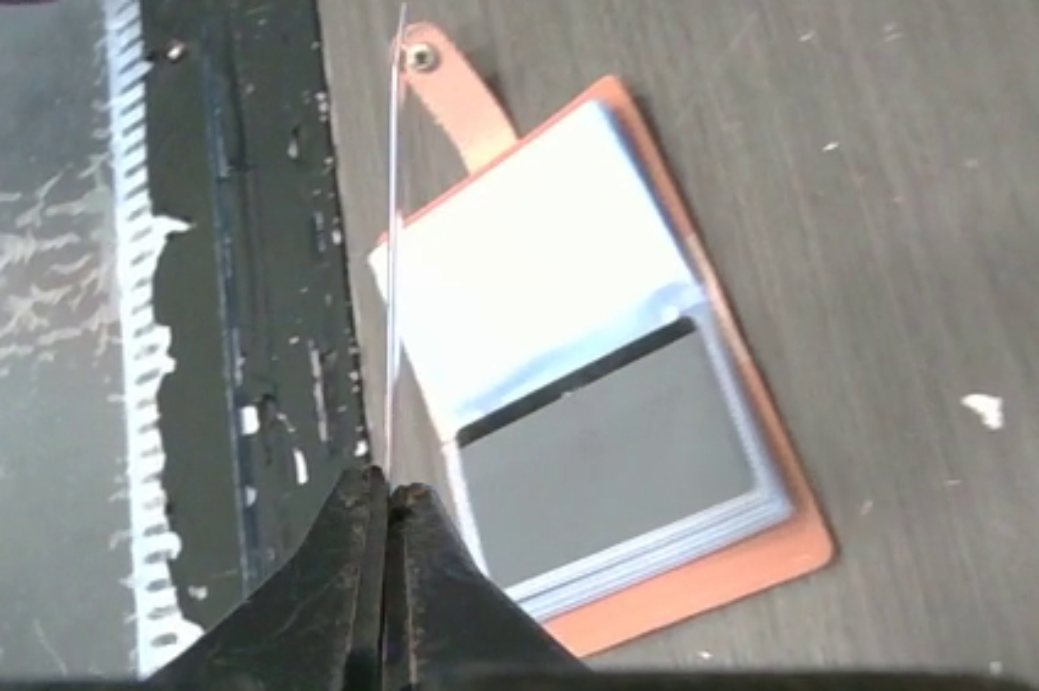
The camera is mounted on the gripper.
Q: Determine the physical width of the card holder at (633,505).
A: 102 millimetres.
Q: how long the card holder at (633,505) in real life
A: 207 millimetres.
